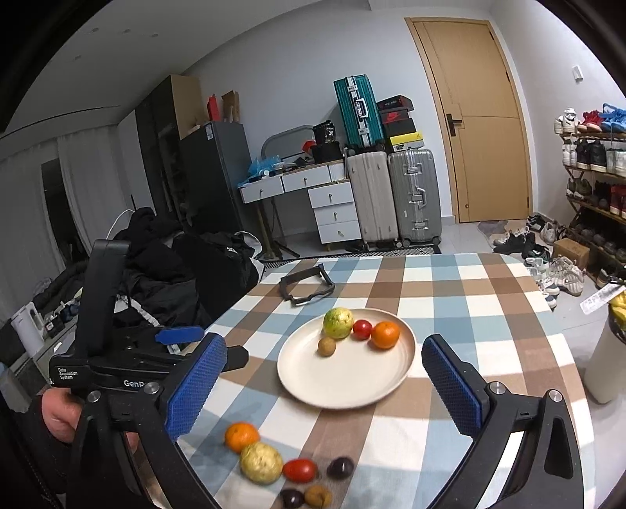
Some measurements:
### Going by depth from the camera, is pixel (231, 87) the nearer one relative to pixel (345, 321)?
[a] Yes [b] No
[b] No

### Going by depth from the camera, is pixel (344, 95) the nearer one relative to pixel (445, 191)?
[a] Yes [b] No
[a] Yes

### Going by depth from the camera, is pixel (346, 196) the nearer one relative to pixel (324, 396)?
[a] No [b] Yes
[a] No

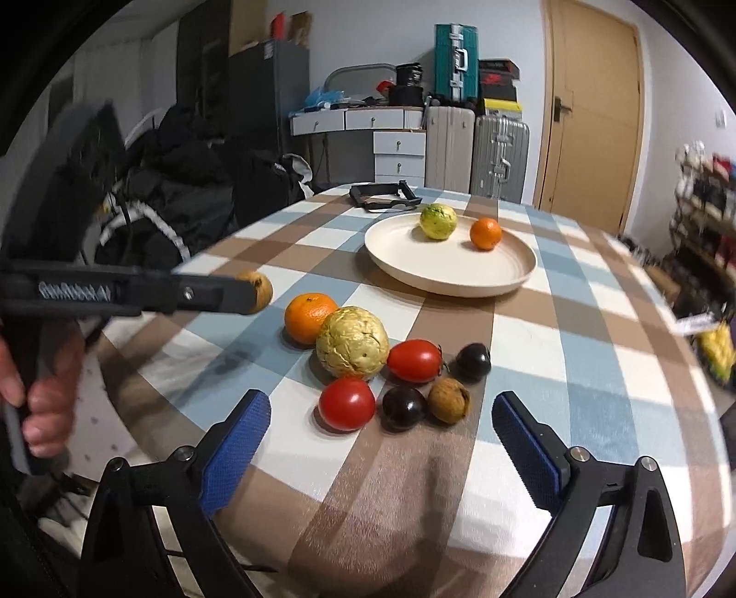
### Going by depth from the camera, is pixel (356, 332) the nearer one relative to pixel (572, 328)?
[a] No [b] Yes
[b] Yes

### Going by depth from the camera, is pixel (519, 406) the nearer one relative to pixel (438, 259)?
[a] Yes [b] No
[a] Yes

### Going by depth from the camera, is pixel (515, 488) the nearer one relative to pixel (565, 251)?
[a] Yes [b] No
[a] Yes

